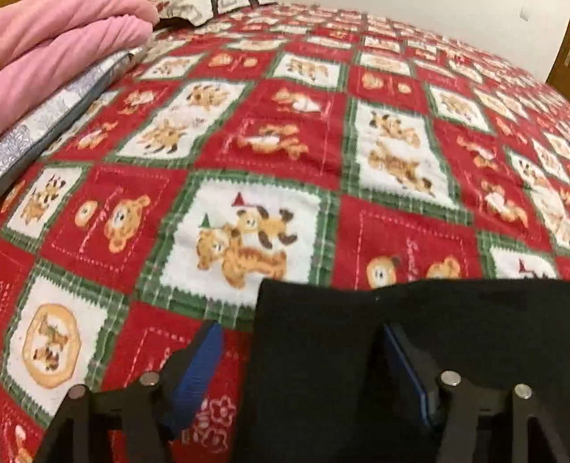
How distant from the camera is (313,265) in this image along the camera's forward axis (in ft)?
0.433

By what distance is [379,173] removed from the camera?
0.583 ft

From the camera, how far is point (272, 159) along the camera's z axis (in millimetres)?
178

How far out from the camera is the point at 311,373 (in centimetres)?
9.3

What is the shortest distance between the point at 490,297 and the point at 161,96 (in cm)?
34.5

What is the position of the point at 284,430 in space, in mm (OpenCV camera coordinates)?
(-1, 73, 80)

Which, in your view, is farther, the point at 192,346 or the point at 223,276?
the point at 223,276

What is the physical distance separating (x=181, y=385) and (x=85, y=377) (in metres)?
0.077

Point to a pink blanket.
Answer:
(32,52)

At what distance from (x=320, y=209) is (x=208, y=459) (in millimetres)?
139

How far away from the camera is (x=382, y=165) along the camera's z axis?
184mm

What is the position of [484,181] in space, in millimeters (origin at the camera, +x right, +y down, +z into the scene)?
(170, -47, 185)

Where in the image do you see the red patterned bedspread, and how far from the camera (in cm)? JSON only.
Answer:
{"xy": [289, 137], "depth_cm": 19.8}

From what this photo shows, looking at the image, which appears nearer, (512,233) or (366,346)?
(366,346)

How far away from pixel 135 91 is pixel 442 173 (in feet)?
1.161

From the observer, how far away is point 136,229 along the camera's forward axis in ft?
0.472

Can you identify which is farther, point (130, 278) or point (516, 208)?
point (516, 208)

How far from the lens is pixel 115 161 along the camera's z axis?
0.184 meters

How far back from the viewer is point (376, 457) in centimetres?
7.1
